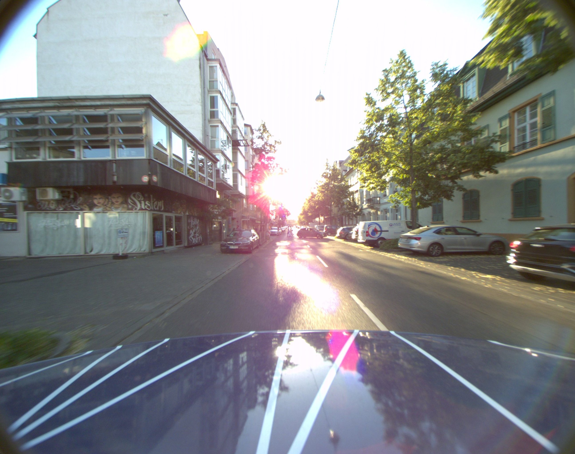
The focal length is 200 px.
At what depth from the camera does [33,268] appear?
310 inches

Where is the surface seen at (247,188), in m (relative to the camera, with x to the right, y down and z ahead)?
(-6.47, -6.39, 31.58)

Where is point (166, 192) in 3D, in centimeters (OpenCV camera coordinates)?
(-658, -195, 1085)

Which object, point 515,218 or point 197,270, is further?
point 515,218

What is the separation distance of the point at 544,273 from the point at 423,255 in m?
6.33

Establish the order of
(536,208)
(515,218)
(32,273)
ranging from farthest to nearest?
(515,218) → (536,208) → (32,273)

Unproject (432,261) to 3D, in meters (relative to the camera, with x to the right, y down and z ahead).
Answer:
(6.49, 1.45, 9.14)

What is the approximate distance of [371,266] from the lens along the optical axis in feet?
27.7

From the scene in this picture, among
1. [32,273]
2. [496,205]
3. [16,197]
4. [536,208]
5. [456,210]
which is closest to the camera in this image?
[32,273]

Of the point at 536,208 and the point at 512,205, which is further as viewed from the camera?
the point at 512,205

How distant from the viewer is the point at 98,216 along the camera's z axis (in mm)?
10208

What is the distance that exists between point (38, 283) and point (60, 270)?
5.67 feet

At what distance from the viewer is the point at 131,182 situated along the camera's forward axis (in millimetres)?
8932

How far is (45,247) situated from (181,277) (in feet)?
28.6

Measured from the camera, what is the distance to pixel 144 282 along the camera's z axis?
6.18 m

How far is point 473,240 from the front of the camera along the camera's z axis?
30.7 ft

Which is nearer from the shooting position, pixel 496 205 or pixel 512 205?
pixel 512 205

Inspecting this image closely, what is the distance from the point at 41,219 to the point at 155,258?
18.1 ft

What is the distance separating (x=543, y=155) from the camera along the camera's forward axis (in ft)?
32.2

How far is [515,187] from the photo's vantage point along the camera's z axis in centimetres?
1110

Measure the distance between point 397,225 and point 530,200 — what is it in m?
6.26

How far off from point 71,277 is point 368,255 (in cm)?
1293

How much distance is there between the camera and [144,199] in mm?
10480
